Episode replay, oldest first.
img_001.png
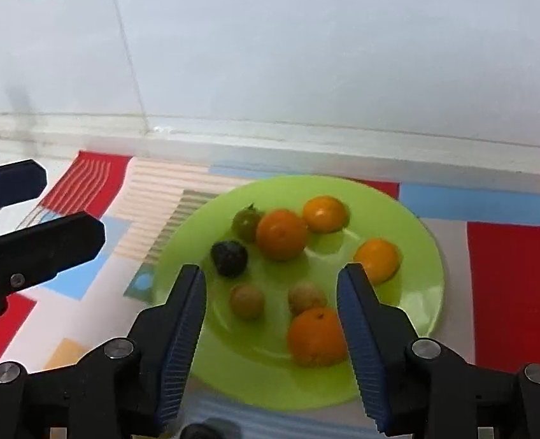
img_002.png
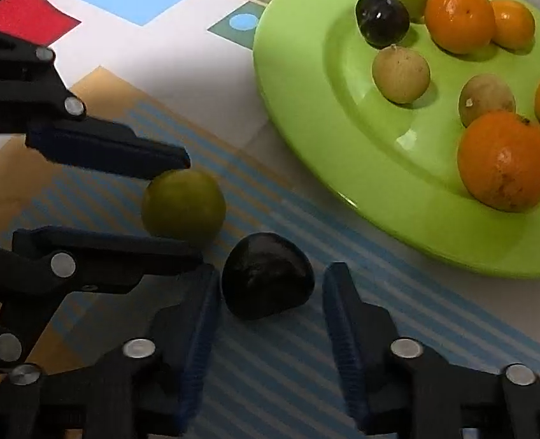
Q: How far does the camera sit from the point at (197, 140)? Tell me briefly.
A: Approximately 16.3 centimeters.
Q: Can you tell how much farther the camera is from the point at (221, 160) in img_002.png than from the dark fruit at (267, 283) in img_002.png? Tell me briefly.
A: Estimated 4.6 centimeters.
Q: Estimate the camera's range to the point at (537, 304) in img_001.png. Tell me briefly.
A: 25.4 centimeters, roughly.
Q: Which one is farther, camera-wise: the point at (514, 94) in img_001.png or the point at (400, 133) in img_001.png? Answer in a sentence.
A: My answer is the point at (400, 133) in img_001.png.
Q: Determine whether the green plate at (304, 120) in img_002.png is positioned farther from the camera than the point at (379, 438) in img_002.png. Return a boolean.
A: true
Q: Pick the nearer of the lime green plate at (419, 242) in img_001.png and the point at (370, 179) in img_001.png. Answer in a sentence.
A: Pretty sure it's the lime green plate at (419, 242) in img_001.png.
